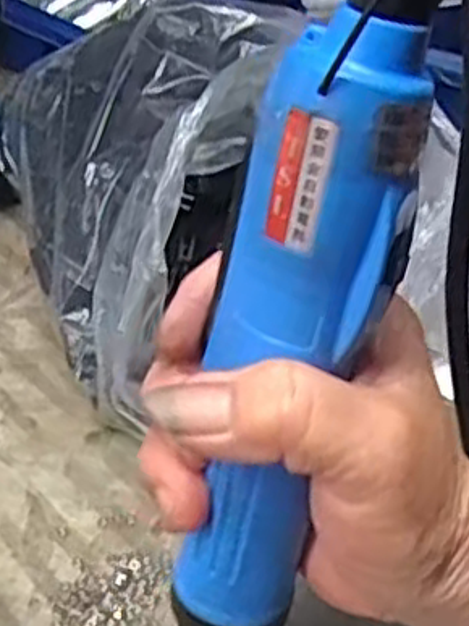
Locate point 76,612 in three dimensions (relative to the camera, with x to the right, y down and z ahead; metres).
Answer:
(-0.060, 0.115, 0.387)

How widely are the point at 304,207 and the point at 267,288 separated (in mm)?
23

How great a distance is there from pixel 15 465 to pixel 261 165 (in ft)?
0.914

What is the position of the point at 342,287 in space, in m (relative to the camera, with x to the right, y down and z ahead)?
(0.024, -0.006, 0.217)

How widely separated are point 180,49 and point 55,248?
0.125 metres

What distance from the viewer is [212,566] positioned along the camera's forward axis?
26.1 cm

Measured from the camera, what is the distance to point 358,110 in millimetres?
196

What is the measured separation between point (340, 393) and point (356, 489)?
2.3cm

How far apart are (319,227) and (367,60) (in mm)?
37

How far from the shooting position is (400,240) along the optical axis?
21.8 cm

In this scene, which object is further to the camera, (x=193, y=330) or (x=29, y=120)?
(x=29, y=120)

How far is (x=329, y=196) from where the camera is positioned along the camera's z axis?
0.205 meters

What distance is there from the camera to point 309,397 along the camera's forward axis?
0.710ft

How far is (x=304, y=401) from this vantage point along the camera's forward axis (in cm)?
21.5

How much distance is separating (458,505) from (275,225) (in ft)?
0.280

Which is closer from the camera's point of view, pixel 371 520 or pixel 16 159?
pixel 371 520

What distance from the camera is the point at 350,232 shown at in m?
0.210

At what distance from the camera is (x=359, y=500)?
225 mm

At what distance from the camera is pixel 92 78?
534 millimetres

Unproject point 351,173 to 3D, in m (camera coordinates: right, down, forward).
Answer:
(0.025, -0.029, 0.201)
